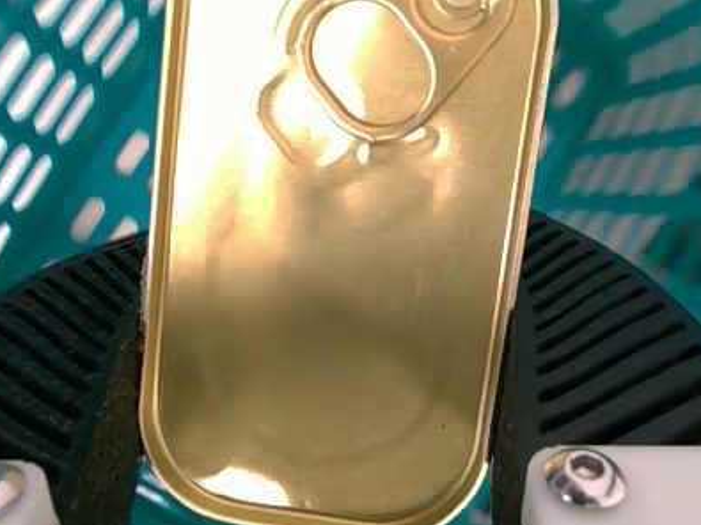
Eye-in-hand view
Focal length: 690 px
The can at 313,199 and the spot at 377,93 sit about 0.017 metres from each other.
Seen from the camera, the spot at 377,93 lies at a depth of 0.096 metres.
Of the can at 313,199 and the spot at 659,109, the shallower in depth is the can at 313,199.
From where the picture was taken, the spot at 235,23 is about 0.095 metres away.
